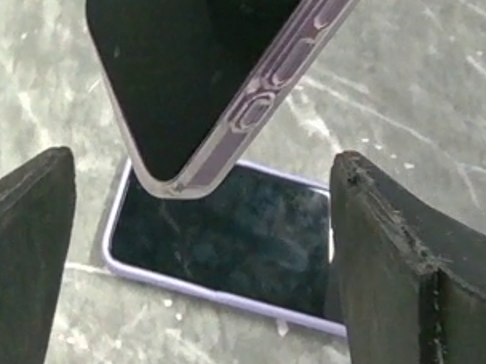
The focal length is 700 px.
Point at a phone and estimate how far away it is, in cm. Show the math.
Position in the image: (232, 248)
Edges: (218, 302), (256, 166)
Size in pixels = √((256 − 218)² + (302 − 166)²) = 141 px
Actual size ≈ 7.5 cm
Distance from the camera = focal length × actual size ÷ size in pixels = 700 × 7.5 ÷ 141 = 37.2 cm
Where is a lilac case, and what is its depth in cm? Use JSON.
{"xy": [128, 272], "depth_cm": 34.3}
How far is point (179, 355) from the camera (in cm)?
33.9
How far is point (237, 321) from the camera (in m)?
0.353
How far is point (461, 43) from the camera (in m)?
0.479
